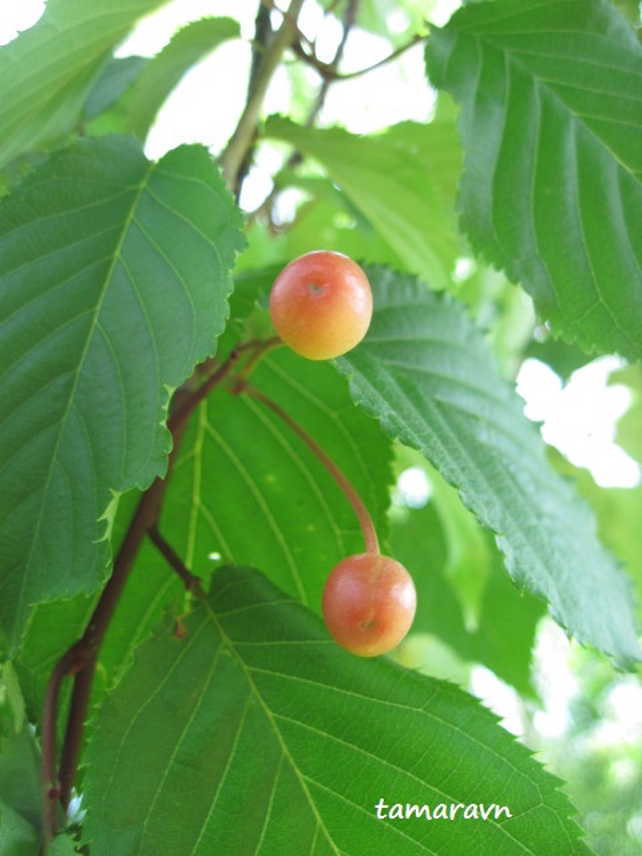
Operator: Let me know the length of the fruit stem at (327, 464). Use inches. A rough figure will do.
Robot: 1
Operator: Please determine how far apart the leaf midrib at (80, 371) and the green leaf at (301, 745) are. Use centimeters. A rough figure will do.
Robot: 4
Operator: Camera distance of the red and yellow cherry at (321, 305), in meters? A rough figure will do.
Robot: 0.15
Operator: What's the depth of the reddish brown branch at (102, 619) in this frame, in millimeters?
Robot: 159
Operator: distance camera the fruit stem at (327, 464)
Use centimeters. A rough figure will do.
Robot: 16
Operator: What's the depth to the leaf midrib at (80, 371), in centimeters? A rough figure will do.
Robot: 15
